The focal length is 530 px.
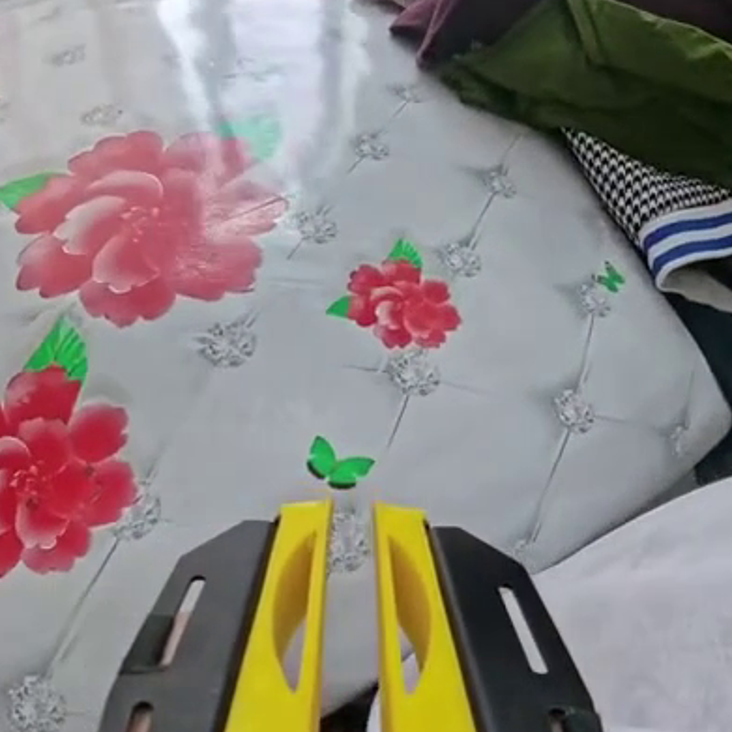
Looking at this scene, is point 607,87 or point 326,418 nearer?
point 326,418

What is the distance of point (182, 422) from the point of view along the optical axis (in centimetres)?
30.9

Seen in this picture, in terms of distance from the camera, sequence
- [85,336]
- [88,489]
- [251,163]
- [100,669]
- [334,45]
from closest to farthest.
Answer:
[100,669] < [88,489] < [85,336] < [251,163] < [334,45]

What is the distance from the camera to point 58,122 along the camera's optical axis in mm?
433

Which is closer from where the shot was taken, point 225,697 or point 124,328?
point 225,697

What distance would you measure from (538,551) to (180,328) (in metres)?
0.278

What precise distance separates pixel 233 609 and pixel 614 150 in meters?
0.580

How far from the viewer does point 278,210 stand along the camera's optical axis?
41.1 cm

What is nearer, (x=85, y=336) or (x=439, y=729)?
(x=439, y=729)

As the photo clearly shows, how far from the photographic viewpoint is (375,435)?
0.327 meters

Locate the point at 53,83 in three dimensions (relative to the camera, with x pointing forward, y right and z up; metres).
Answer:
(0.466, -0.313, 0.312)

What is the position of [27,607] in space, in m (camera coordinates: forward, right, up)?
(0.235, -0.192, -0.123)

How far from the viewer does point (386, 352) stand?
36.3 centimetres

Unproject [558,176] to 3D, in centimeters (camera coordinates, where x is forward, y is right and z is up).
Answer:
(52.9, 19.7, 20.6)

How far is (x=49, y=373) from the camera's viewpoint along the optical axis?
30.9cm

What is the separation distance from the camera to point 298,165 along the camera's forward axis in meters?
0.443

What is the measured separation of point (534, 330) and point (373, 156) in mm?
212

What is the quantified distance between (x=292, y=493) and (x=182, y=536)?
0.068 metres

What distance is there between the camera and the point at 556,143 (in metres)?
0.563

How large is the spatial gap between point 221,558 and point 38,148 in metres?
0.477

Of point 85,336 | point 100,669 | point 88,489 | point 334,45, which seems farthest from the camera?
point 334,45

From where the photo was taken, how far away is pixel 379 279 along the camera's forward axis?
395 mm

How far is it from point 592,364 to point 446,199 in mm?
188
